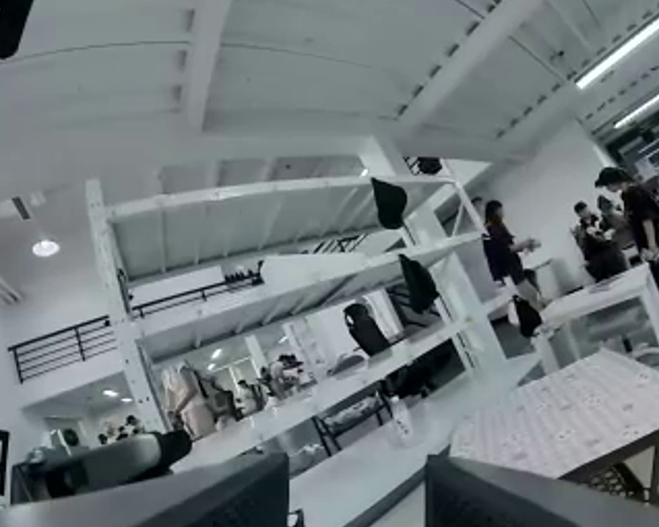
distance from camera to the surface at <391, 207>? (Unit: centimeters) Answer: 145.1 centimeters, roughly.
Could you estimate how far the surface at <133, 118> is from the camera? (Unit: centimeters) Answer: 170.1 centimeters, roughly.
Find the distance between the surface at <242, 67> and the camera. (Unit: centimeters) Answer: That's 177.1 centimeters.
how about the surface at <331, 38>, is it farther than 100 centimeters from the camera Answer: yes
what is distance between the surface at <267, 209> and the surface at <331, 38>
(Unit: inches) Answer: 51.0 inches or so.
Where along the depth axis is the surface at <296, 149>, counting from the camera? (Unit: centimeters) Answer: Approximately 224.7 centimeters.
